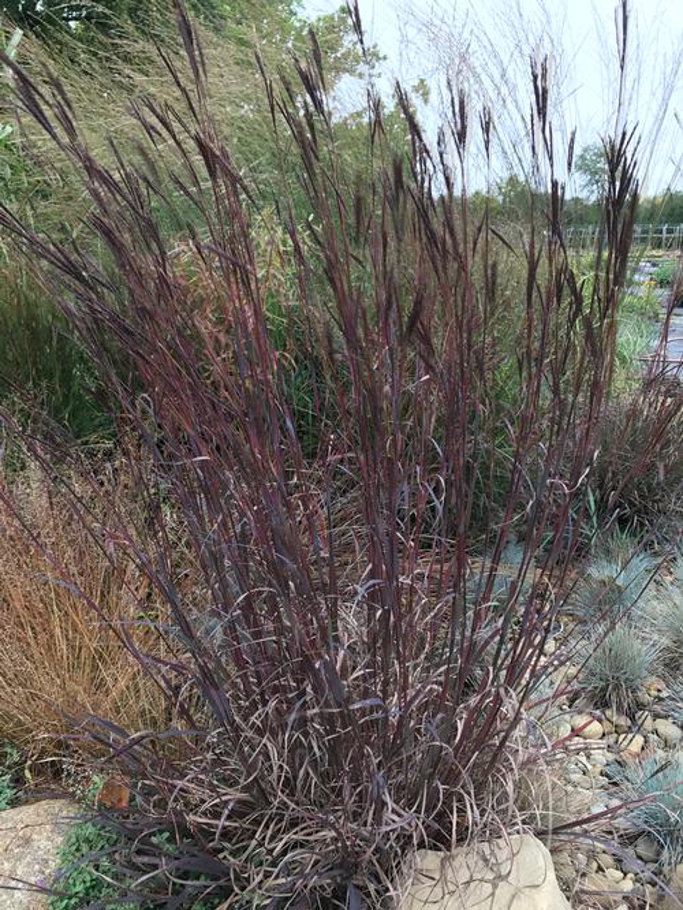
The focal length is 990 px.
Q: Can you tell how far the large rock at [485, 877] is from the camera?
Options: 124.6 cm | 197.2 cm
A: 197.2 cm
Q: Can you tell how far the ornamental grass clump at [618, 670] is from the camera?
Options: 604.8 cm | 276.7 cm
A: 276.7 cm
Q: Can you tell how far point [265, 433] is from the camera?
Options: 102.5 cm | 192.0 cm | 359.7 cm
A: 192.0 cm
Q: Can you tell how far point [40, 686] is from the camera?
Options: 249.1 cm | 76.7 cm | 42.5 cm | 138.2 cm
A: 249.1 cm
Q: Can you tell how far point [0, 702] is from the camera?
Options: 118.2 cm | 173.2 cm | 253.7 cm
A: 253.7 cm
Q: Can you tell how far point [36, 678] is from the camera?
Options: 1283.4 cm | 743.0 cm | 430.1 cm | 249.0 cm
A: 249.0 cm
